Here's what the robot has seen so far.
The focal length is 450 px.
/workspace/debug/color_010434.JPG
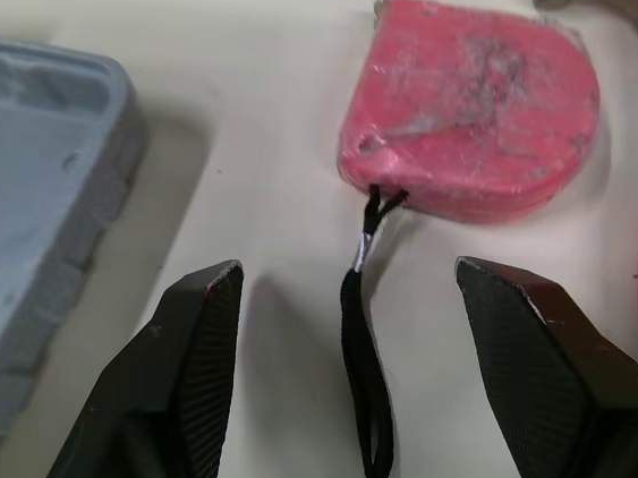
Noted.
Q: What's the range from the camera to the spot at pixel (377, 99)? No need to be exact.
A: Maybe 116mm.
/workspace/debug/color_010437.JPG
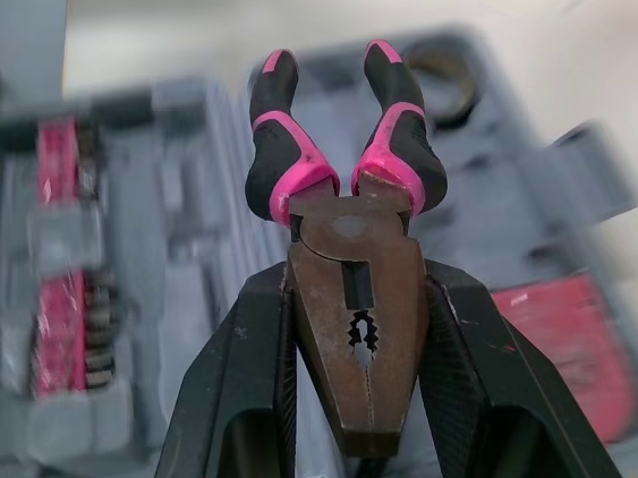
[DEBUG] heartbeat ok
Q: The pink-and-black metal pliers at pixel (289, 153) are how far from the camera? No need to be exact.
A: About 106mm.
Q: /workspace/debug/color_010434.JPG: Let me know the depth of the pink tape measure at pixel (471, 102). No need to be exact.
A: It's about 114mm away.
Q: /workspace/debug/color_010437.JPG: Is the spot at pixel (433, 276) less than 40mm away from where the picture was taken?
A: no
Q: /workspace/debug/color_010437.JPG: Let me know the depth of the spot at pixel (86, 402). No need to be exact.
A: Estimated at 153mm.
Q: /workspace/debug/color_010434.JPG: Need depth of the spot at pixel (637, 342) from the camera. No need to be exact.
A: Roughly 98mm.
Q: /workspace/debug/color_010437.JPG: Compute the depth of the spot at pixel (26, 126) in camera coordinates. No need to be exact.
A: 207mm.
